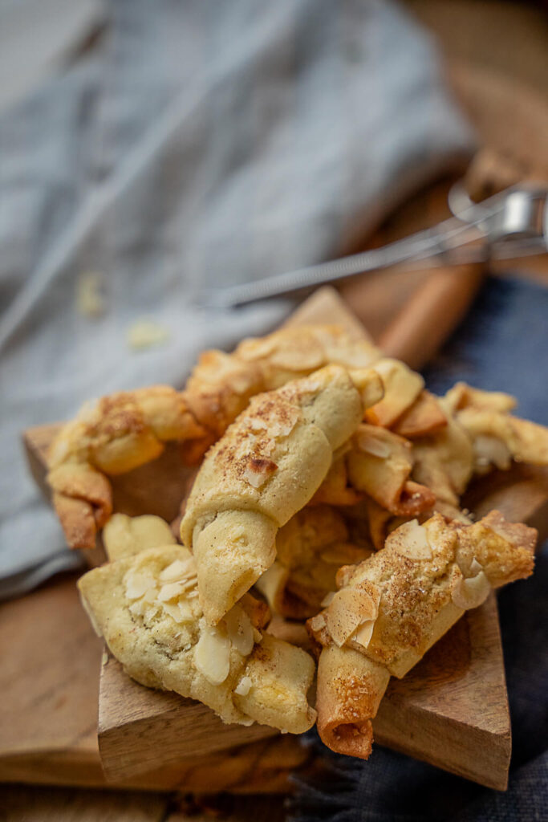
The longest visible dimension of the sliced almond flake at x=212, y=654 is 16 millimetres.
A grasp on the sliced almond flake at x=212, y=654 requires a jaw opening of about 9 millimetres.
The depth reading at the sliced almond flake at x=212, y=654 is 291 millimetres.
